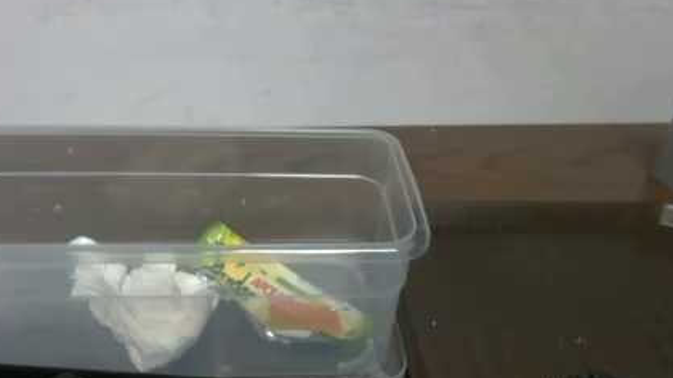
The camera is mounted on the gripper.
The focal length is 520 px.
From where the picture was taken, point (476, 4) is about 574 mm away.
Of point (487, 284) and point (7, 76), the one nearer the lens is point (487, 284).
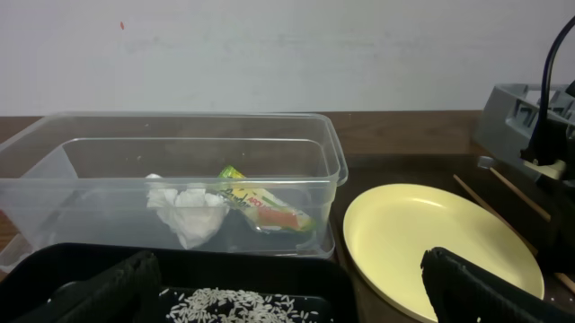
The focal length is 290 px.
From where the picture was taken, point (101, 266) is about 254 mm away.
Of point (465, 252) and point (390, 44), the one nearer the lens is point (465, 252).
